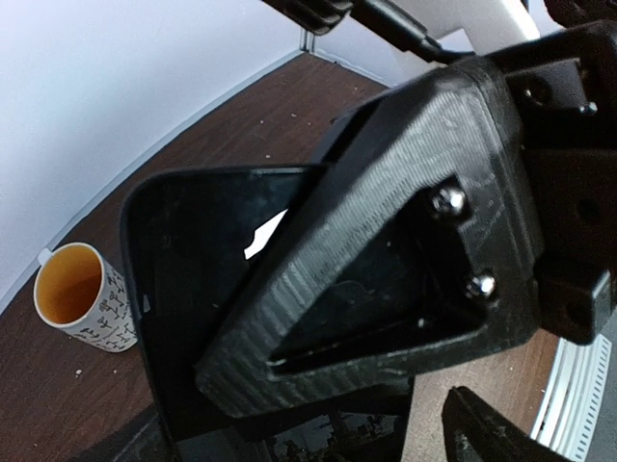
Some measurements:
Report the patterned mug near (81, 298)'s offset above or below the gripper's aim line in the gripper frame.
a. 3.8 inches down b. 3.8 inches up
a. 3.8 inches down
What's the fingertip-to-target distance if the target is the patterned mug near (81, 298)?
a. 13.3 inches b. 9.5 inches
a. 13.3 inches
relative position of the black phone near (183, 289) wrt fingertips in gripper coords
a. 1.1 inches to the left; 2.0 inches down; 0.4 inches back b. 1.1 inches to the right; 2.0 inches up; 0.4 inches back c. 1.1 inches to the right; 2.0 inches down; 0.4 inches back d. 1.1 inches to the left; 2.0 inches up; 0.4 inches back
d. 1.1 inches to the left; 2.0 inches up; 0.4 inches back
